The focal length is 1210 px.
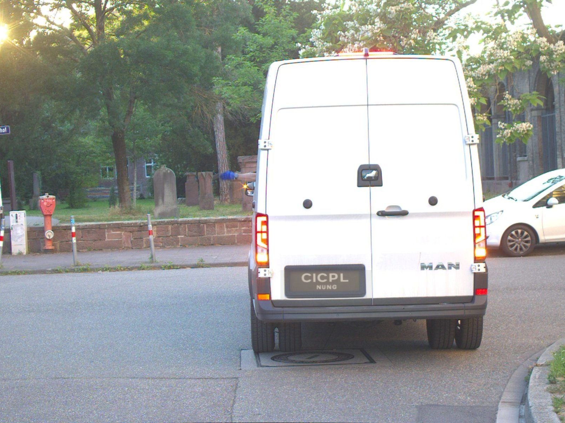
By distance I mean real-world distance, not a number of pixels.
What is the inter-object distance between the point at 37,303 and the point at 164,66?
2513 centimetres

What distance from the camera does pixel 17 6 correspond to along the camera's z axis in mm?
44313

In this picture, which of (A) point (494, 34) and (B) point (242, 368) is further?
(A) point (494, 34)

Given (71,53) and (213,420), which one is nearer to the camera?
(213,420)

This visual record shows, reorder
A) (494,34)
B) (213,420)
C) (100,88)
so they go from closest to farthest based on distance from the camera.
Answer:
(213,420), (494,34), (100,88)

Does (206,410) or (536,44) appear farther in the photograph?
(536,44)

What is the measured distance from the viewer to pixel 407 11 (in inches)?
916

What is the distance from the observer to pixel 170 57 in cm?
4033

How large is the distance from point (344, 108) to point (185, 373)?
2.51 m

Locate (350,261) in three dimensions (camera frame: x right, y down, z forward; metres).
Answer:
(0.55, 0.40, 9.74)

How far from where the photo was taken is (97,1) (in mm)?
46125

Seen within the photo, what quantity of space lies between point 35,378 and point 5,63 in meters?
33.5

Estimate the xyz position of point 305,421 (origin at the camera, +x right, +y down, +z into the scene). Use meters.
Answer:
(0.16, 1.39, 8.03)

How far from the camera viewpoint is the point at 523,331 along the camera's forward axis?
12.2m

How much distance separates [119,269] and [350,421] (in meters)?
15.2

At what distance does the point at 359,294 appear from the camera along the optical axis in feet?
32.0

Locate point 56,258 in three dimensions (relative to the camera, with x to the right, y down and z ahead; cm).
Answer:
(-463, 97, 2474)

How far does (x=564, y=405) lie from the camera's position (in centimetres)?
771

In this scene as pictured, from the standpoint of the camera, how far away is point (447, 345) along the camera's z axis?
10.8m

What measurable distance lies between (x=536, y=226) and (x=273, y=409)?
14516 mm

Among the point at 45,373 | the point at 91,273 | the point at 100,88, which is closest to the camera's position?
the point at 45,373

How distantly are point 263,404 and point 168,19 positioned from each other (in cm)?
3494

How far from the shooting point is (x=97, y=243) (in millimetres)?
26282
